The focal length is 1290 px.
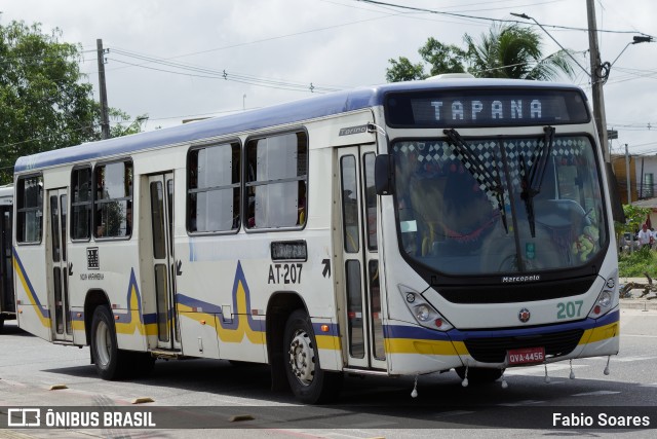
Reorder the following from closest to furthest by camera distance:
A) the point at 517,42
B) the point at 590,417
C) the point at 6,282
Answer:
the point at 590,417 → the point at 6,282 → the point at 517,42

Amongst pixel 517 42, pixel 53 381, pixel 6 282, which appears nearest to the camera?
pixel 53 381

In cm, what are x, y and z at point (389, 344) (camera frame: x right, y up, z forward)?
(56, -114, 1183)

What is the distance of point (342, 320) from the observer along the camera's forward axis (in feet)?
41.5

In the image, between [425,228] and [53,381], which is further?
[53,381]

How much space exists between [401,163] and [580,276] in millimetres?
2004

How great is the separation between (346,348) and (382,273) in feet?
3.55

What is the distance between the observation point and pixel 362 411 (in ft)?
42.1

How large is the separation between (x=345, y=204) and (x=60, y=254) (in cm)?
772

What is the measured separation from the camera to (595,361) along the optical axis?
16281mm

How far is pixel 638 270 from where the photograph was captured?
1325 inches

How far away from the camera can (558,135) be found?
12594mm

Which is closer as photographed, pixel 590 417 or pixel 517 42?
pixel 590 417

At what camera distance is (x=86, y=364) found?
67.1 ft

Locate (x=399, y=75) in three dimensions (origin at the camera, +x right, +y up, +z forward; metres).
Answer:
(2.41, 4.86, 43.72)

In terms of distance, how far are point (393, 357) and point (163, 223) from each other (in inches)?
219

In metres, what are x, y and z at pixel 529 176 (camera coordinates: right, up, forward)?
(1.89, 0.41, 12.20)

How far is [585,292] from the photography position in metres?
12.2

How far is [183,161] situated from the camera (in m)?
15.9

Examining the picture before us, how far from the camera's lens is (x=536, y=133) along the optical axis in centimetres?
1242

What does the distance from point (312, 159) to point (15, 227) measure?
29.3 ft

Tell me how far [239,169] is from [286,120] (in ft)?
3.71

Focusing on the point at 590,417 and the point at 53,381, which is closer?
the point at 590,417
